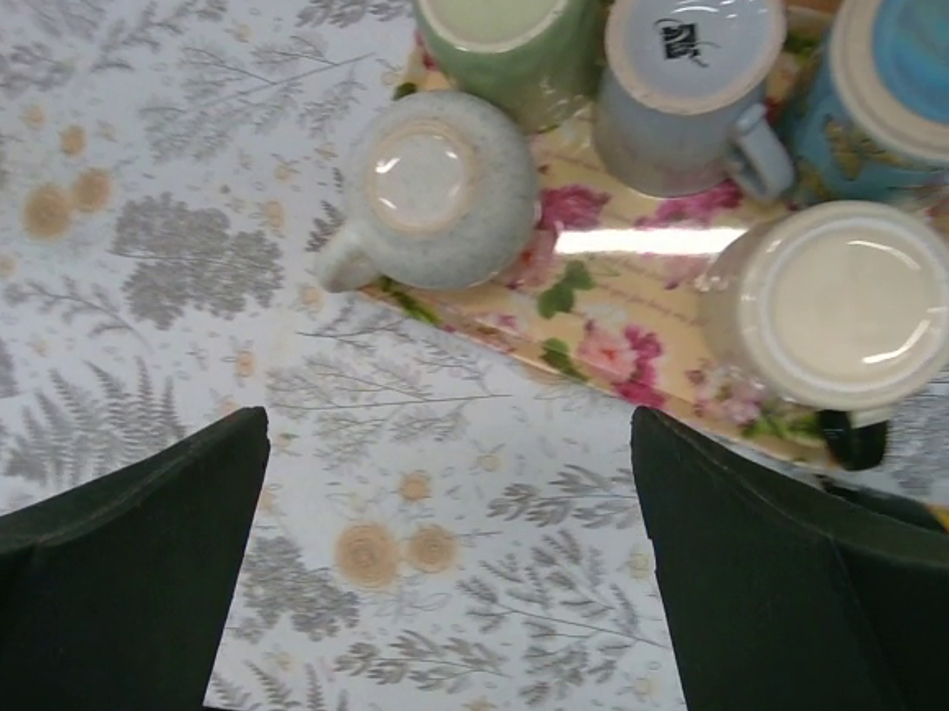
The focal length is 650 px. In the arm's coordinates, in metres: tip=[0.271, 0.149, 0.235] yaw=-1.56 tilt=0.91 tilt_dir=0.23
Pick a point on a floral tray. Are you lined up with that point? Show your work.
Floral tray: at (595, 305)
Where the gripper would land if lowered straight down: (554, 376)
Offset right in the picture ≈ 0.021 m
Offset up in the picture ≈ 0.040 m
Picture right, in the arm's axes = (cos(yaw), sin(yaw)) = (cos(-1.56), sin(-1.56)) = (0.011, -1.000)
Picture up, in the arm's axes = (-sin(yaw), cos(yaw)) = (1.000, 0.011)
Move = offset right * picture right + offset up * picture up = 0.021 * (0.011, -1.000) + 0.040 * (1.000, 0.011) = (0.040, -0.021) m
New position = tip + move = (0.271, 0.149) + (0.040, -0.021) = (0.311, 0.128) m
Distance to move = sqrt(0.040^2 + (-0.021)^2) = 0.045 m
Lined up (within 0.02 m)? 0.045 >= 0.02, so no
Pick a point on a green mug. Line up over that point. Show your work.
Green mug: at (508, 18)
Where the gripper would land if lowered straight down: (554, 376)
Offset right in the picture ≈ -0.009 m
Offset up in the picture ≈ 0.157 m
Picture right, in the arm's axes = (cos(yaw), sin(yaw)) = (cos(-1.56), sin(-1.56)) = (0.011, -1.000)
Picture up, in the arm's axes = (-sin(yaw), cos(yaw)) = (1.000, 0.011)
Move = offset right * picture right + offset up * picture up = -0.009 * (0.011, -1.000) + 0.157 * (1.000, 0.011) = (0.157, 0.011) m
New position = tip + move = (0.271, 0.149) + (0.157, 0.011) = (0.428, 0.160) m
Distance to move = sqrt(0.157^2 + 0.011^2) = 0.157 m
Lined up already (within 0.02 m)? 0.157 >= 0.02, so no
